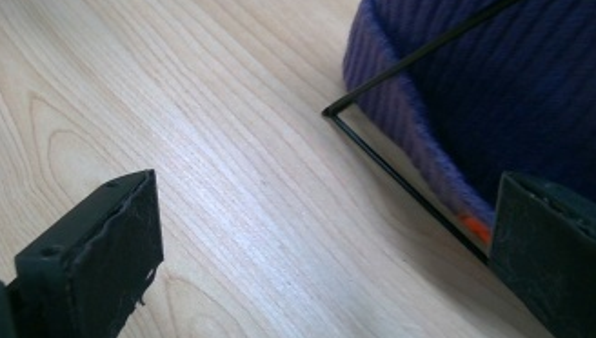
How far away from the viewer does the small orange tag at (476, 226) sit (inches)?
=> Along the camera's viewing axis, the small orange tag at (476, 226) is 5.7 in out.
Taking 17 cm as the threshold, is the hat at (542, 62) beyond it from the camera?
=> Nope.
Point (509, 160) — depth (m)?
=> Looking through the camera, point (509, 160) is about 0.149 m away.
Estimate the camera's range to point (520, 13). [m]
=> In this image, the depth of point (520, 13) is roughly 0.117 m.
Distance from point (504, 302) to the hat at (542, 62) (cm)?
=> Between the hat at (542, 62) and point (504, 302), the distance is 10.1 cm.
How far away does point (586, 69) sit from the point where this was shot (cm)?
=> The range from the camera to point (586, 69) is 11.1 cm.
